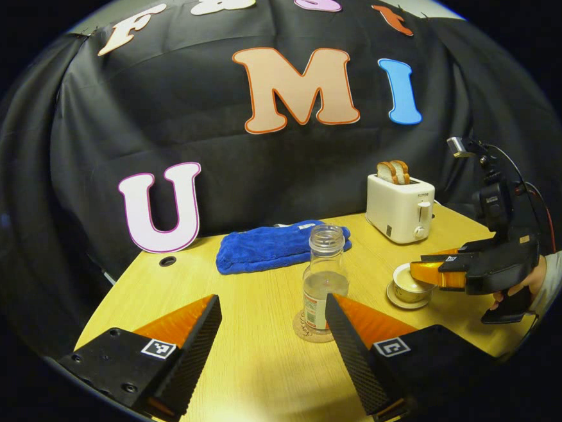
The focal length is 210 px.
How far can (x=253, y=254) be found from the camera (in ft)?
1.439

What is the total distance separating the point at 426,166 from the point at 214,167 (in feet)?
2.465

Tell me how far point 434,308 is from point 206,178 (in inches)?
24.86

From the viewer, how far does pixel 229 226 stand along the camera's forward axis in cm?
62.1

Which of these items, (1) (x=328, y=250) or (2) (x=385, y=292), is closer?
(1) (x=328, y=250)

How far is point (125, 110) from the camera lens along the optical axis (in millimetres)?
407

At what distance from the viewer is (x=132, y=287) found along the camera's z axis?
35.1 cm

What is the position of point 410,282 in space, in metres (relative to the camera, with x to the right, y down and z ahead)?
(0.207, 0.128, 0.260)

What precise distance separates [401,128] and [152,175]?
823 millimetres

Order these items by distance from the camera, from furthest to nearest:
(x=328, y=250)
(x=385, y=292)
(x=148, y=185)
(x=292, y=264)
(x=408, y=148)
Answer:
(x=408, y=148), (x=148, y=185), (x=292, y=264), (x=385, y=292), (x=328, y=250)

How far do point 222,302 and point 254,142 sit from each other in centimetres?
44.9

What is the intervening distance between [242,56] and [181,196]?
486mm

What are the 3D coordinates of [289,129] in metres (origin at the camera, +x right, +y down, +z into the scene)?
(0.024, -0.255, 0.527)

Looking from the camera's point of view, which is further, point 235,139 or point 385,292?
point 235,139

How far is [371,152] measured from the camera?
595 millimetres

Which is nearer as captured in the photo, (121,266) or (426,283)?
(426,283)

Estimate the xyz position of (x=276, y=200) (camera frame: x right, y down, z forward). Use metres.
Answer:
(-0.012, -0.037, 0.613)

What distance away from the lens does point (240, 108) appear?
48.5cm

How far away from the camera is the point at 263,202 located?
60.7cm

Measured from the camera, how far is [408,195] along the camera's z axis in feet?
1.295

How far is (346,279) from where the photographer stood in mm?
211

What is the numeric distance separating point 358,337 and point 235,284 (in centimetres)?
33.8

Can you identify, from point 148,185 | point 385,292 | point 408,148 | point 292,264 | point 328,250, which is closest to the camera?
point 328,250
